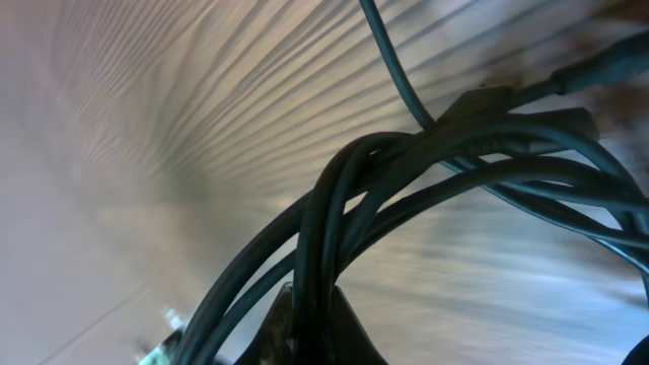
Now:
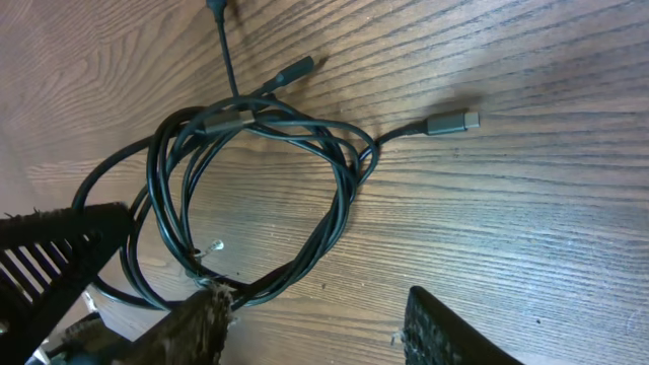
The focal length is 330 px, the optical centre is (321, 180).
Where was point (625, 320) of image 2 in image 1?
out of view
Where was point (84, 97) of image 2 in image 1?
[113, 152]
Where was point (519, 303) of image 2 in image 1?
out of view
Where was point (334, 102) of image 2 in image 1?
hidden
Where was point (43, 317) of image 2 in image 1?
moved
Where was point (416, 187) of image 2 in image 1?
[482, 263]
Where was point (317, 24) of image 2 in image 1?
[312, 66]
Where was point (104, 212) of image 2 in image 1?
moved
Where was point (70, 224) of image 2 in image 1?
moved
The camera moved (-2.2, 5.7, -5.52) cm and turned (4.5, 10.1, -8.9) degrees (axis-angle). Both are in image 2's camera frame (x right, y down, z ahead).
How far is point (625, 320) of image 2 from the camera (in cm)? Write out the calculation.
Match in image 1: out of view, so can't triangulate
Estimated depth ≈ 18.0 cm
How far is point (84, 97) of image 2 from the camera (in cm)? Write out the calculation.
Match in image 1: (113, 152)
Lens distortion: small
Corrected for the turn = (113, 152) rotated by (-4.5, -10.1, 8.9) degrees = (29, 135)
Disparity in x = 29 - 84 = -55 px
Pixels from centre = 29 - 321 = -292 px
Depth = (focal length * move right - pixels from centre * move ahead) / disparity = (330 * (-2.2) - (-292) * (-5.52)) / (-55) = (-726 - 1611.84) / (-55) = -2337.84 / (-55) = 42.5 cm
